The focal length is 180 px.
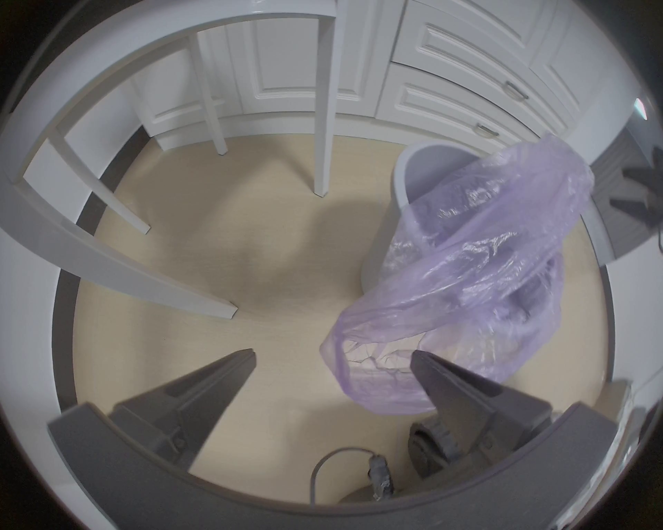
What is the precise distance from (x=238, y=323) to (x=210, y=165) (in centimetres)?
47.6

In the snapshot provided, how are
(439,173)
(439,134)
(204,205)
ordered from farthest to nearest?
(439,134) → (204,205) → (439,173)

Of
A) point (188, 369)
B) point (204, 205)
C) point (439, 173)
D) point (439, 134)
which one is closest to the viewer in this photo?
point (439, 173)

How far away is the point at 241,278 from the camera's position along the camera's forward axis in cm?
33.4

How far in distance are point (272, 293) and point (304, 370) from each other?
0.154 metres

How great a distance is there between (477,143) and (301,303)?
2.598ft

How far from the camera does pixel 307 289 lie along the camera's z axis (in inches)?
13.30

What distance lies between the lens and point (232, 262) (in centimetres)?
34.3

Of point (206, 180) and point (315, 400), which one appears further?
point (206, 180)

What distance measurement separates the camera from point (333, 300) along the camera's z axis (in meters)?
0.335

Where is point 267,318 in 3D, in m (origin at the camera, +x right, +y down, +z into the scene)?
(-0.118, 0.097, 0.314)

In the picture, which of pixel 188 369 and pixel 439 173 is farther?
pixel 188 369

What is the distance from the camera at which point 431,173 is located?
204 millimetres

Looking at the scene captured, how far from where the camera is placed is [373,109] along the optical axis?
0.414 metres

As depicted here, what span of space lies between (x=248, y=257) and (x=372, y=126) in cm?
54.1

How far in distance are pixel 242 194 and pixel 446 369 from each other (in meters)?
0.490

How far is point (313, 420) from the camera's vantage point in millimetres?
257

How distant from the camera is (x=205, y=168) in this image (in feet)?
1.423

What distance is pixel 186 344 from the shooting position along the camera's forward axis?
279 millimetres

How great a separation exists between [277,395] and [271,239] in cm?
30.4

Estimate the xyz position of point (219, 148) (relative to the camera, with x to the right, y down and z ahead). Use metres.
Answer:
(-0.341, -0.362, 0.432)

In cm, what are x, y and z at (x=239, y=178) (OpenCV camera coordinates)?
(-24.8, -23.8, 42.3)

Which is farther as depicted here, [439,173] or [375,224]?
[375,224]
